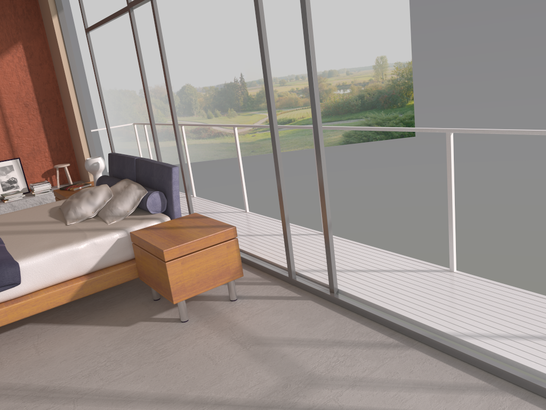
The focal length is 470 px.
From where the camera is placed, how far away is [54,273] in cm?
337

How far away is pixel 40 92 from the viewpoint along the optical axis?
732 centimetres

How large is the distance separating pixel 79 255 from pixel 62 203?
1.22 m

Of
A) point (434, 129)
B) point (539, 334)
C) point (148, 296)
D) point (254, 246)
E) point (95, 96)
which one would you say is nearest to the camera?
point (539, 334)

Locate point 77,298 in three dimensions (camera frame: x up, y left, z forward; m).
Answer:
(-0.67, 1.42, 3.43)

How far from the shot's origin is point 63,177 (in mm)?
7705

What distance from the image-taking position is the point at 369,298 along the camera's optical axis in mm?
3121

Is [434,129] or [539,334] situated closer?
[539,334]

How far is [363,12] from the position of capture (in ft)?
72.7

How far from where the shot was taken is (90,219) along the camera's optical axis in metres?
4.05

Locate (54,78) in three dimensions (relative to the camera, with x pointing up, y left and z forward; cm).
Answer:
(198, 342, 741)

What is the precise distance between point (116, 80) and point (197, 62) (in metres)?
4.22

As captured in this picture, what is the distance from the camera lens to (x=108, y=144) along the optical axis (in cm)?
2457

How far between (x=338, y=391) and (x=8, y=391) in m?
1.90

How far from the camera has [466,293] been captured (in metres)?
3.02

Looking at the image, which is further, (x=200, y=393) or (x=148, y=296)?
(x=148, y=296)

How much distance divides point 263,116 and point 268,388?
72.0ft

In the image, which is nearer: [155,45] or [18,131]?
[18,131]

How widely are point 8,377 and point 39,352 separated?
0.26 metres

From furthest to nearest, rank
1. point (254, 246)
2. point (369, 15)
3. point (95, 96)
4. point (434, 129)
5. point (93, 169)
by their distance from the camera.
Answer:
1. point (95, 96)
2. point (369, 15)
3. point (93, 169)
4. point (254, 246)
5. point (434, 129)

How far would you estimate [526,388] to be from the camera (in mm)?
2215

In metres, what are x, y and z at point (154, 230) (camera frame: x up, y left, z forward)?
(-0.19, 0.88, 3.52)

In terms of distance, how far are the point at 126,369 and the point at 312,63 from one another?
7.05 feet
